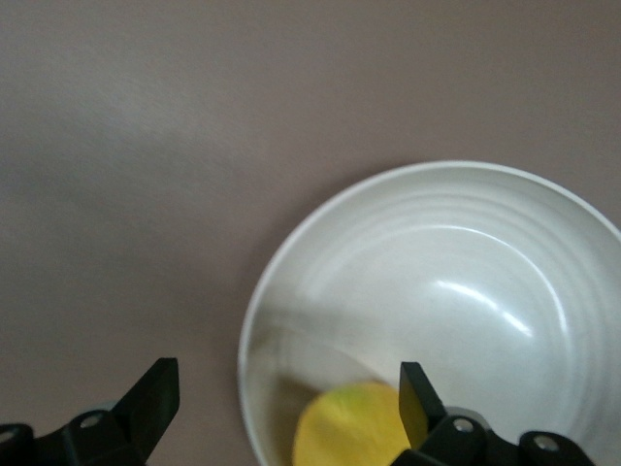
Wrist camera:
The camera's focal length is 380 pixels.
Which side of the fingers is the lemon on, and how far over?
(A) left by 2.6 cm
(B) right by 2.6 cm
=> (B) right by 2.6 cm
how about the lemon, up or down from the tool axis in the gripper cam?
(A) down
(B) up
=> (A) down
